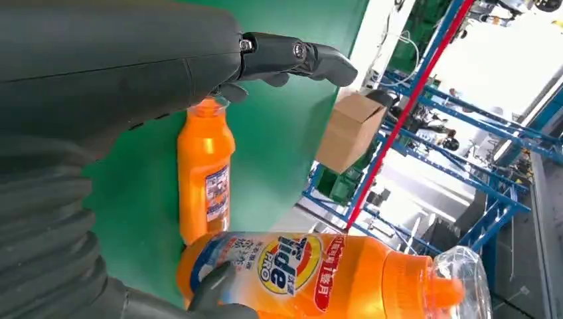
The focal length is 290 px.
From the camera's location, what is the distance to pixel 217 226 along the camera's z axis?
1.655ft
